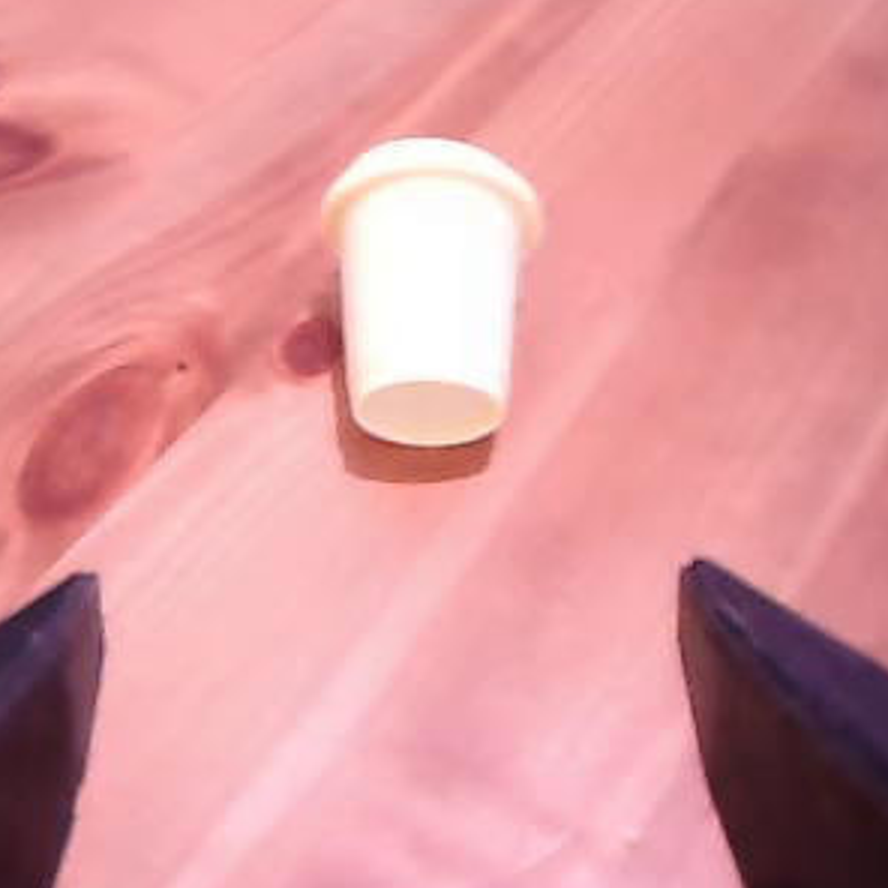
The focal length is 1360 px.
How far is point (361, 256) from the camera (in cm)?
22.0
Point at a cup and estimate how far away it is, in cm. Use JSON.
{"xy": [430, 220], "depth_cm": 21.5}
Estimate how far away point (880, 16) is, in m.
0.292
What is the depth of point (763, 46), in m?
0.288
